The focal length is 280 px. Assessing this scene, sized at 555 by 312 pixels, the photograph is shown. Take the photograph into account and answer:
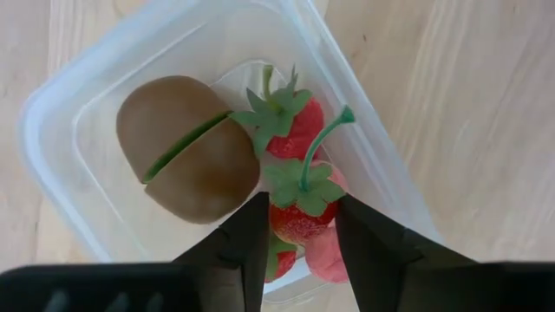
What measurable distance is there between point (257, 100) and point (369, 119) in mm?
60

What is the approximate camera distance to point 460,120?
0.453ft

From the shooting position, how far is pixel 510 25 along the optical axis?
12.7 cm

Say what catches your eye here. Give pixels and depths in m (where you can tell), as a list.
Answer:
- clear square tupperware (69, 113)
- red strawberry (290, 130): 0.116 m

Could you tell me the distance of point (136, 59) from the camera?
0.482ft

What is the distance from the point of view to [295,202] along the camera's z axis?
96 millimetres

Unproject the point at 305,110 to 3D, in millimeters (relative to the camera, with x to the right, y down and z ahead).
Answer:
(11, -20, 118)

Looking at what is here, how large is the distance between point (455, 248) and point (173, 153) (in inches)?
6.02

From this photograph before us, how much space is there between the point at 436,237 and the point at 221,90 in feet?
0.460

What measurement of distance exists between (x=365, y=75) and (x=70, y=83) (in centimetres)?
15.8

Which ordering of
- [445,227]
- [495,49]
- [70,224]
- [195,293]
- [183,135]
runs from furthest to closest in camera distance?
[70,224] → [445,227] → [495,49] → [183,135] → [195,293]

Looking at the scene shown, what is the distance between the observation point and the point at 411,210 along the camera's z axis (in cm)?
15.0

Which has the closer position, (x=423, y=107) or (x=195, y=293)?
(x=195, y=293)

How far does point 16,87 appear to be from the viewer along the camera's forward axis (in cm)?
15.6

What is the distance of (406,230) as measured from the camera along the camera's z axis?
0.073 meters

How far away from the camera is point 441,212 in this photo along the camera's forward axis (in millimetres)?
149

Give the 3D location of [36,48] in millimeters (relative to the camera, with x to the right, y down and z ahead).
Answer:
(-132, -59, 151)

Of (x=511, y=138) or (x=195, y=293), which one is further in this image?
(x=511, y=138)
